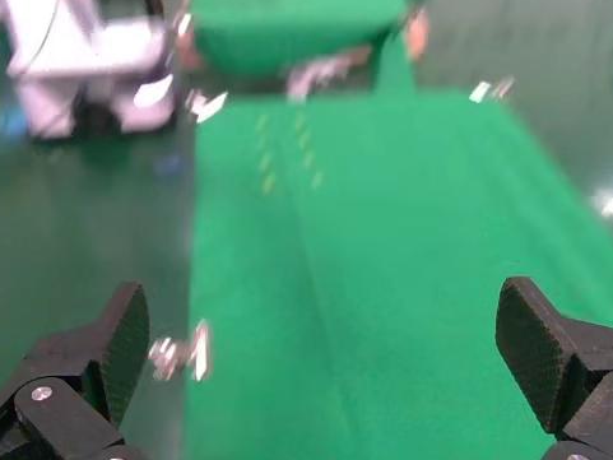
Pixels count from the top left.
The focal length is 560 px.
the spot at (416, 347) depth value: 22.9 in
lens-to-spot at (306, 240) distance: 27.5 in
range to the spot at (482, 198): 29.7 in
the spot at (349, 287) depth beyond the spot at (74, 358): 20.9 in
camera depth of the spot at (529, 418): 20.4 in
